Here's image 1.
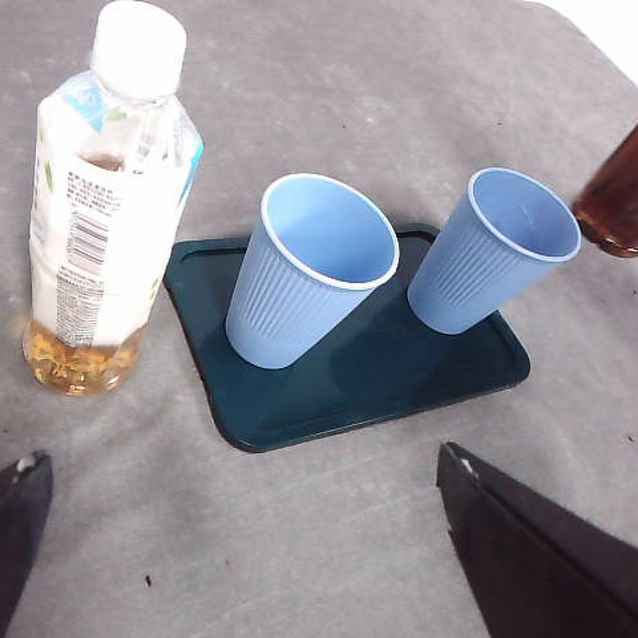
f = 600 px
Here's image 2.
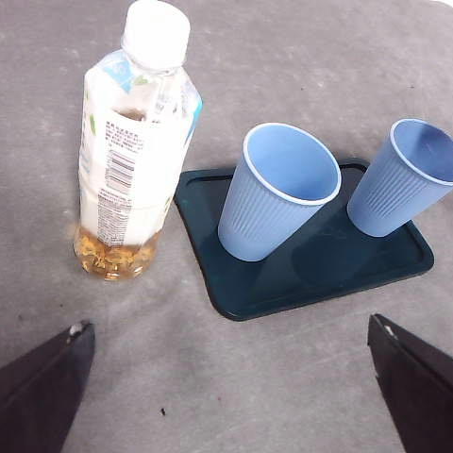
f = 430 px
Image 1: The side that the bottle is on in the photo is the left.
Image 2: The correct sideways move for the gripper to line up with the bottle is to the left.
